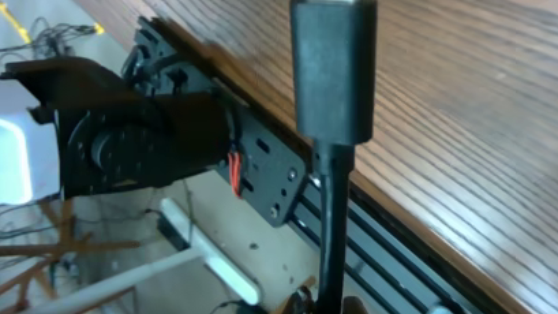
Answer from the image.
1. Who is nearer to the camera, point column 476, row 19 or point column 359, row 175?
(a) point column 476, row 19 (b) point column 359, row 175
a
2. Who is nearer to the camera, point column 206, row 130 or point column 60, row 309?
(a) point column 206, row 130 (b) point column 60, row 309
a
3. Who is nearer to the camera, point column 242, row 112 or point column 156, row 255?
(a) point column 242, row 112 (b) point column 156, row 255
a
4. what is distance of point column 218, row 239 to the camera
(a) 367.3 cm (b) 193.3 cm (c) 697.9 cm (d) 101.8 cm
b
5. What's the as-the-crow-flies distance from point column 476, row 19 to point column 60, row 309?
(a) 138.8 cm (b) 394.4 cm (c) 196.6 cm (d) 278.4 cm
c
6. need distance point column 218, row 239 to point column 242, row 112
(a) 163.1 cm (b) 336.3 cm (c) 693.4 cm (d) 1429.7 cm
a
